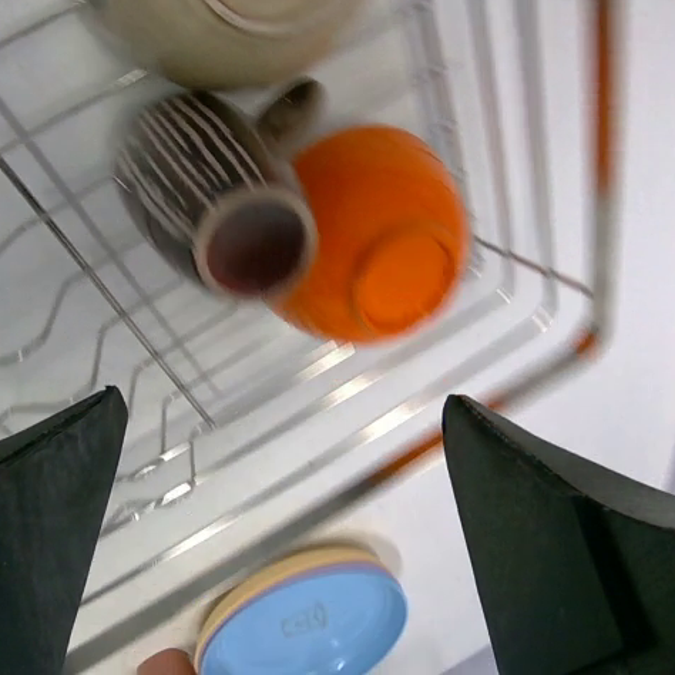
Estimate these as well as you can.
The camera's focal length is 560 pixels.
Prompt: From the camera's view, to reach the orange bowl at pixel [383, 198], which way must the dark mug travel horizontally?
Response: Right

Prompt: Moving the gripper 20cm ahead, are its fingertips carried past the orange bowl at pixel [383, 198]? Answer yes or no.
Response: Yes

